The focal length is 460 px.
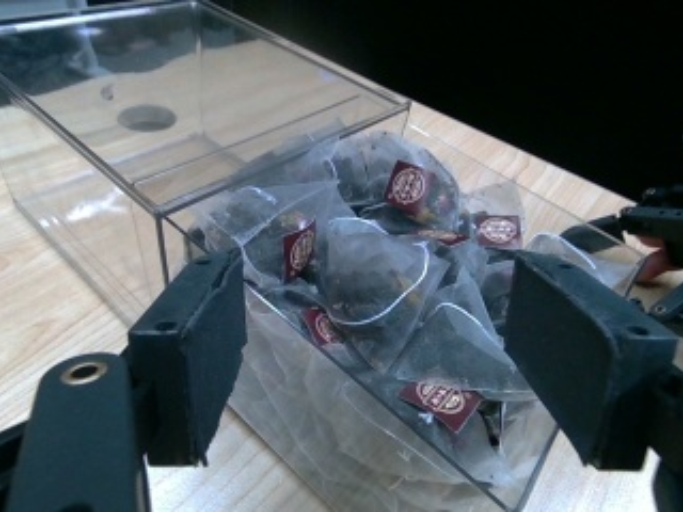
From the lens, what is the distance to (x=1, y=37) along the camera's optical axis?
238 mm

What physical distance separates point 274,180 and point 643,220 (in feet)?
0.884

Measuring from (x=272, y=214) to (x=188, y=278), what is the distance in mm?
81

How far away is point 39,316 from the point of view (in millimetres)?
244

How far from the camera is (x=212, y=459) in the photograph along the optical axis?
0.207 metres

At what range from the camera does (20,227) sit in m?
0.288

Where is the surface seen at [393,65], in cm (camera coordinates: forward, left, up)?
(103.2, -11.6, 42.6)

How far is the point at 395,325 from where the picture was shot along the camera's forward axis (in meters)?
0.157

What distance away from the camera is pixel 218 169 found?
0.606ft

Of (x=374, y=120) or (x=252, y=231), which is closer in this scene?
(x=252, y=231)

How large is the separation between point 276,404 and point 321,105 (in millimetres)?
184

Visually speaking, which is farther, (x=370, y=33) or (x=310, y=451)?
(x=370, y=33)

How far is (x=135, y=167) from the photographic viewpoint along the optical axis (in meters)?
0.347

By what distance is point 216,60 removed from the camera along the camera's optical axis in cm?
33.3

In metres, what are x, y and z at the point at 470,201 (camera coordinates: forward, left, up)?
(0.235, -0.065, 0.027)

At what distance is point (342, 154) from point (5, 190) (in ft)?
0.820

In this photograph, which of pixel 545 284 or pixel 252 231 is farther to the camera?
pixel 252 231
